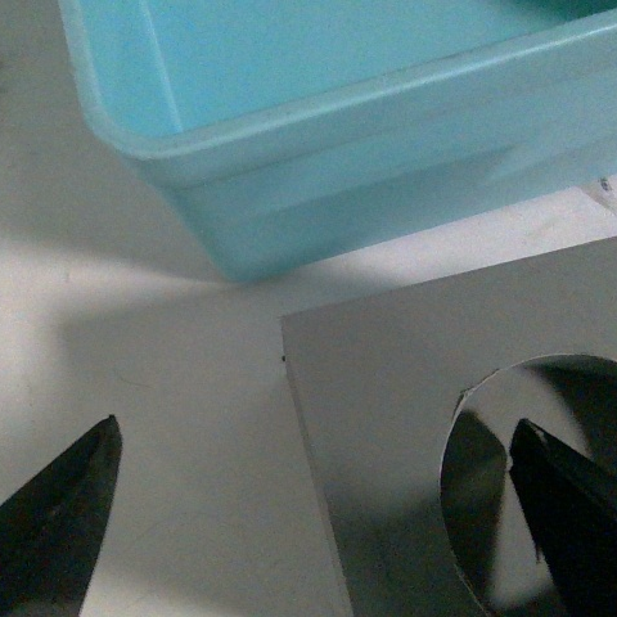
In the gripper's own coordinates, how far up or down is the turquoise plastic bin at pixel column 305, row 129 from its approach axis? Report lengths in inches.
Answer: 2.1 inches up
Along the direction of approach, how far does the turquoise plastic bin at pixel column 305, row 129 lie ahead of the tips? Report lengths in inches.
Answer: roughly 0.6 inches
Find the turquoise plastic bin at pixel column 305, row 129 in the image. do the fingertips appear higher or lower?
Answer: lower
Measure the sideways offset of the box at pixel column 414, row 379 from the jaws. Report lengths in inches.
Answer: 0.8 inches to the right
